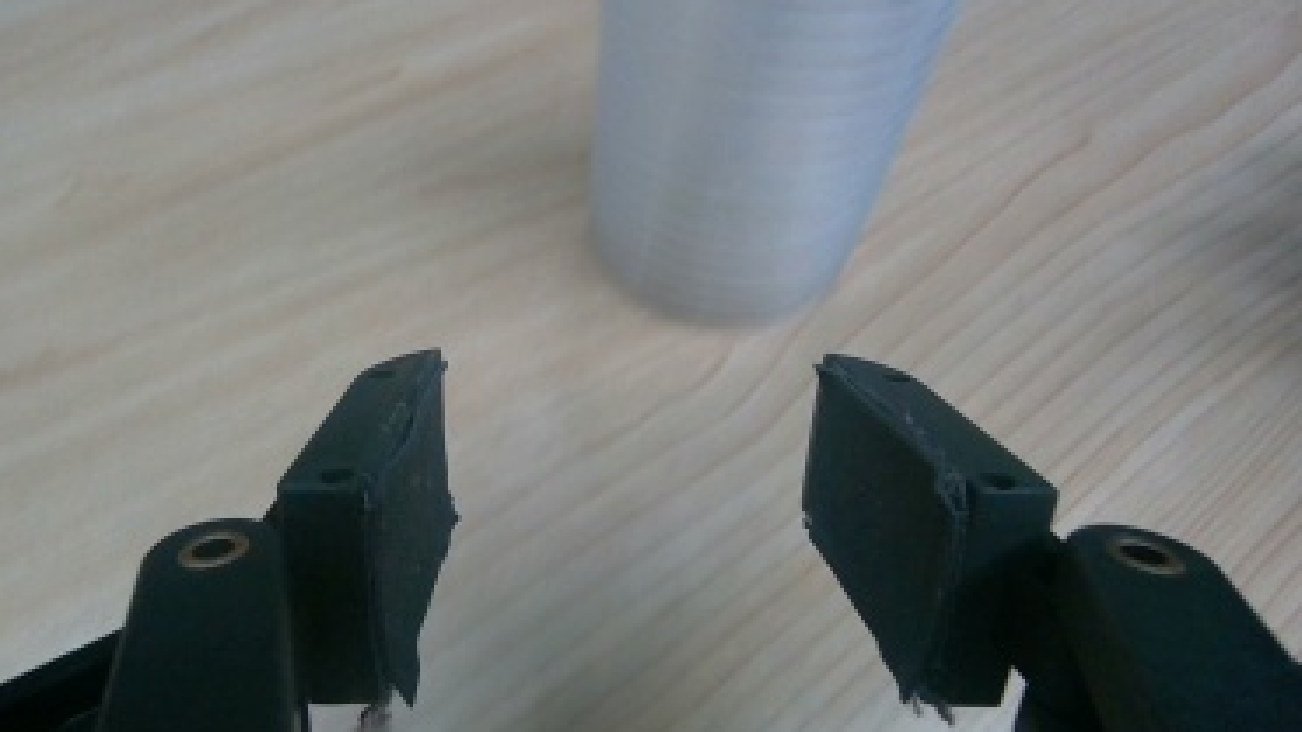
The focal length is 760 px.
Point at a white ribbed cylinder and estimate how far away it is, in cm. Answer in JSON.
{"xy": [764, 61], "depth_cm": 12.8}
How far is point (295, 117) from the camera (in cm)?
24.0
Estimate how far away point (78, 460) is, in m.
0.169
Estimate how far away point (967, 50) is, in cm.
26.7
